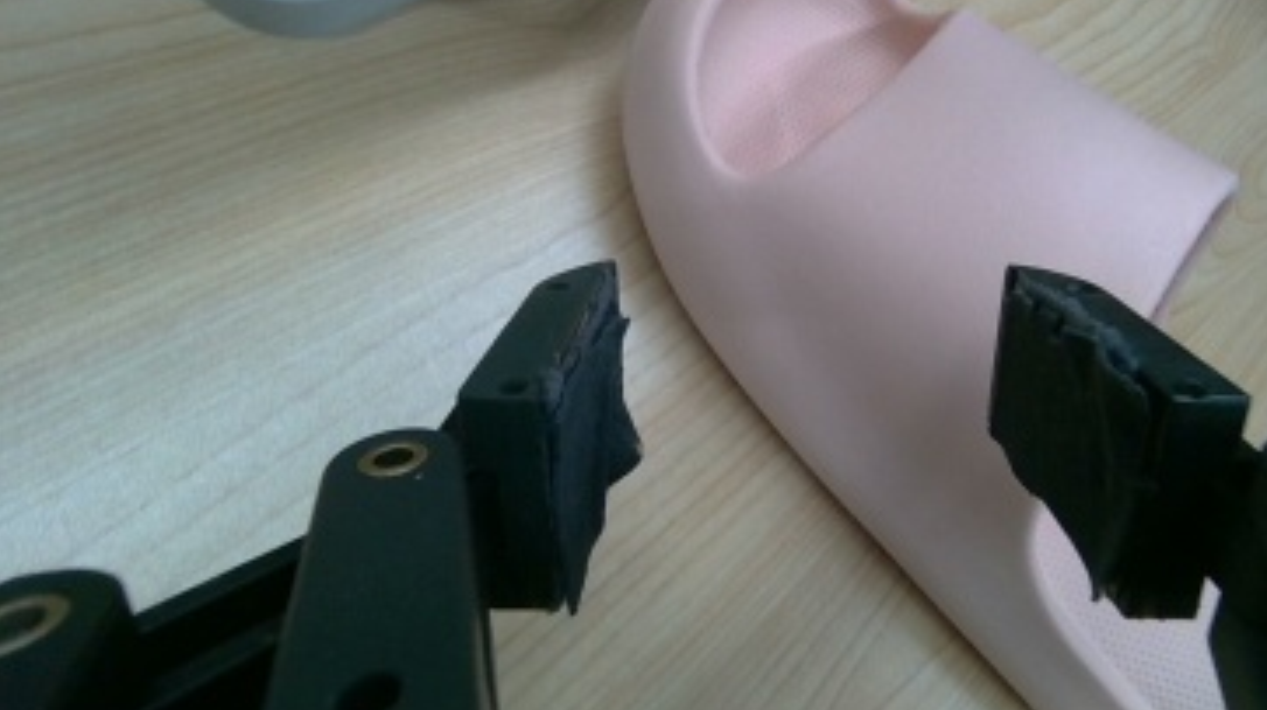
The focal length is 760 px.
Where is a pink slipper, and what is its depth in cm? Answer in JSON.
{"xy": [873, 155], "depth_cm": 16.0}
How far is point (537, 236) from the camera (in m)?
0.181
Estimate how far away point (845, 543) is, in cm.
18.4
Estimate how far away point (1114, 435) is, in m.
0.077
